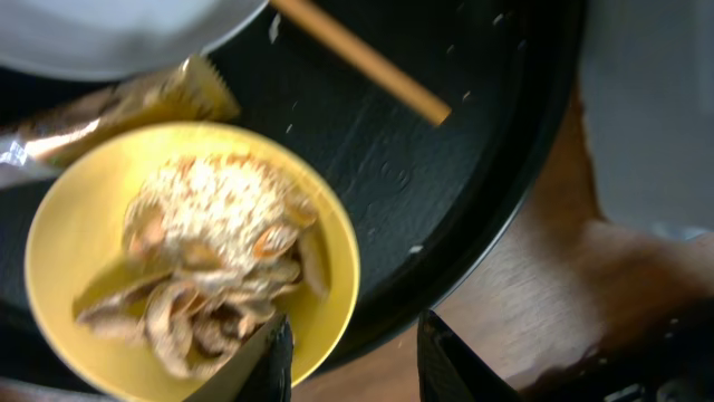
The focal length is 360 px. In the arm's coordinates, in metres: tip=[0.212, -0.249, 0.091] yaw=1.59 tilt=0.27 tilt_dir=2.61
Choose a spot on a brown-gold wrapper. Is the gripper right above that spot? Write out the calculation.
Brown-gold wrapper: at (182, 93)
Going straight down, the gripper lands at: (334, 247)
Offset right in the picture ≈ -0.060 m
Offset up in the picture ≈ 0.063 m
Picture right, in the arm's axes = (cos(yaw), sin(yaw)) = (cos(1.59), sin(1.59)) = (-0.019, 1.000)
Picture up, in the arm's axes = (-sin(yaw), cos(yaw)) = (-1.000, -0.019)
Move = offset right * picture right + offset up * picture up = -0.060 * (-0.019, 1.000) + 0.063 * (-1.000, -0.019) = (-0.062, -0.061) m
New position = tip + move = (0.212, -0.249) + (-0.062, -0.061) = (0.150, -0.310) m
Length of the move = sqrt((-0.062)^2 + (-0.061)^2) = 0.087 m
Lined up (within 0.02 m)? 0.087 >= 0.02, so no
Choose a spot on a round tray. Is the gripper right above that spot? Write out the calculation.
Round tray: at (430, 183)
Going straight down, the gripper lands at: (334, 247)
Offset right in the picture ≈ 0.053 m
Offset up in the picture ≈ 0.021 m
Picture right, in the arm's axes = (cos(yaw), sin(yaw)) = (cos(1.59), sin(1.59)) = (-0.019, 1.000)
Picture up, in the arm's axes = (-sin(yaw), cos(yaw)) = (-1.000, -0.019)
Move = offset right * picture right + offset up * picture up = 0.053 * (-0.019, 1.000) + 0.021 * (-1.000, -0.019) = (-0.022, 0.053) m
New position = tip + move = (0.212, -0.249) + (-0.022, 0.053) = (0.190, -0.196) m
Length of the move = sqrt((-0.022)^2 + 0.053^2) = 0.057 m
Lined up (within 0.02 m)? 0.057 >= 0.02, so no
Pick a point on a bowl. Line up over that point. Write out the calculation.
Bowl: at (73, 255)
Going straight down, the gripper lands at: (334, 247)
Offset right in the picture ≈ -0.106 m
Offset up in the picture ≈ -0.001 m
Picture right, in the arm's axes = (cos(yaw), sin(yaw)) = (cos(1.59), sin(1.59)) = (-0.019, 1.000)
Picture up, in the arm's axes = (-sin(yaw), cos(yaw)) = (-1.000, -0.019)
Move = offset right * picture right + offset up * picture up = -0.106 * (-0.019, 1.000) + (-0.001) * (-1.000, -0.019) = (0.003, -0.106) m
New position = tip + move = (0.212, -0.249) + (0.003, -0.106) = (0.215, -0.355) m
Length of the move = sqrt(0.003^2 + (-0.106)^2) = 0.106 m
Already lined up (within 0.02 m)? 0.106 >= 0.02, so no
